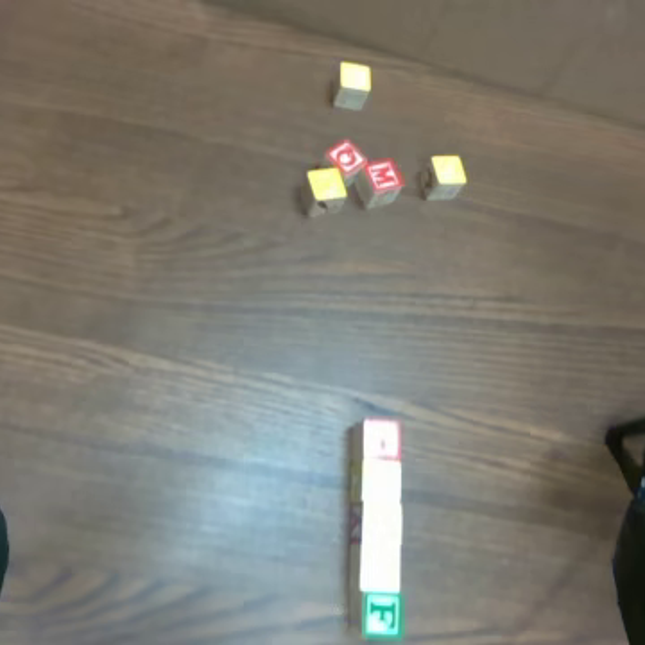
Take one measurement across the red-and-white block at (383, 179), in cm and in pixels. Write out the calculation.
Physical size ≈ 4.0 cm
Edges: (359, 192), (399, 172)
Size in the image = √((399 − 359)² + (192 − 172)²) = 45 px
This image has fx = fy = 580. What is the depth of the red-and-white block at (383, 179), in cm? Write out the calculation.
Depth = focal length × physical size / size in the image = 580 × 4.0 / 45 = 51.6 cm
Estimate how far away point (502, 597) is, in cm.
45.7
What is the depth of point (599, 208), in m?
0.616
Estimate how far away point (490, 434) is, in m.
0.501
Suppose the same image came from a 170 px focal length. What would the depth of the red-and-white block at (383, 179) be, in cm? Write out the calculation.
Depth = focal length × physical size / size in the image = 170 × 4.0 / 45 = 15.1 cm
